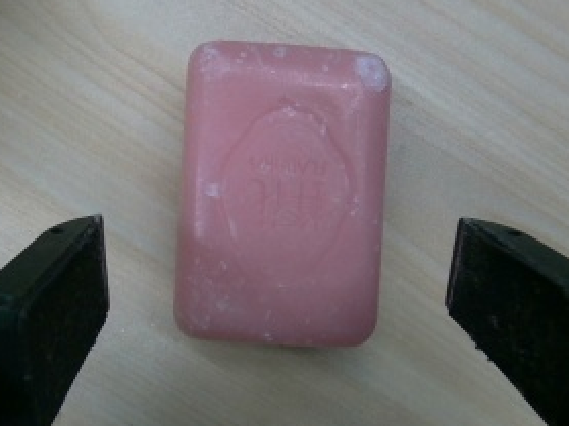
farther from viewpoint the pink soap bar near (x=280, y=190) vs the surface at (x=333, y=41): surface at (x=333, y=41)
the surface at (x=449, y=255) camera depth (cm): 15.0
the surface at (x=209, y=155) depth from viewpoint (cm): 11.3
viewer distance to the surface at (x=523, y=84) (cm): 15.1
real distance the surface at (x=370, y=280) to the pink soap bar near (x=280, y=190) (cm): 3.3
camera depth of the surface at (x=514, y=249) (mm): 85
